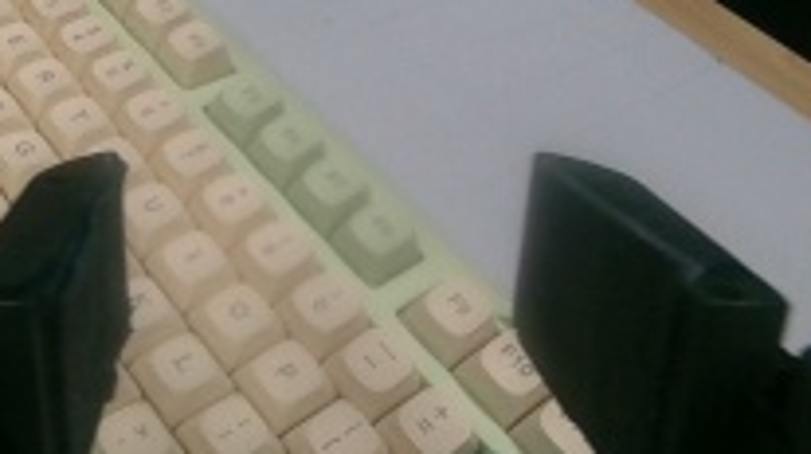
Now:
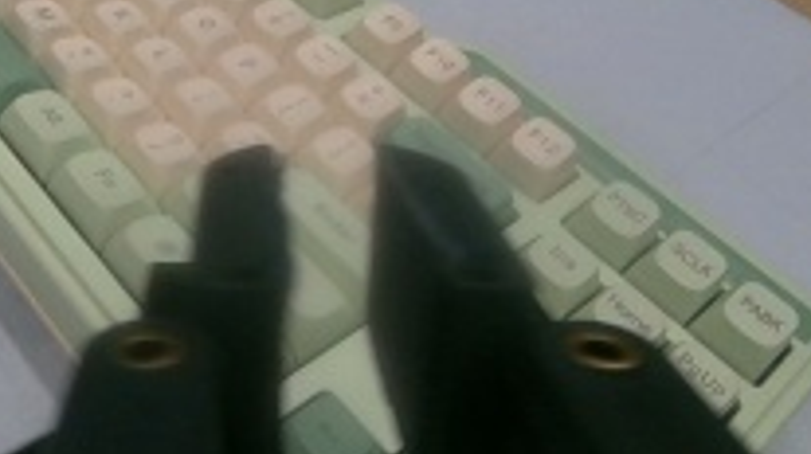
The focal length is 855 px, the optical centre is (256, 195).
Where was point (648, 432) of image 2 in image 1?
on the gripper
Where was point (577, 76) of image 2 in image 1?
hidden
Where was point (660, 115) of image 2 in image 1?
hidden
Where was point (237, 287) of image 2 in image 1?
on the gripper
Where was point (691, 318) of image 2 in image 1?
out of view
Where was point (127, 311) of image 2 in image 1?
out of view
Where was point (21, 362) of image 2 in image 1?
out of view
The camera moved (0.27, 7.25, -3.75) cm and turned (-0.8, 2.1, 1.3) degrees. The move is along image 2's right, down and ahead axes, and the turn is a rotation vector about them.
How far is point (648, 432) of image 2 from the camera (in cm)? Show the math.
Same point in image 1: it moves with the camera, so can't triangulate
Depth by eye ≈ 6.2 cm
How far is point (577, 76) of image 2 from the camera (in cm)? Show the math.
Same point in image 1: hidden, so can't triangulate
Depth by eye ≈ 32.1 cm
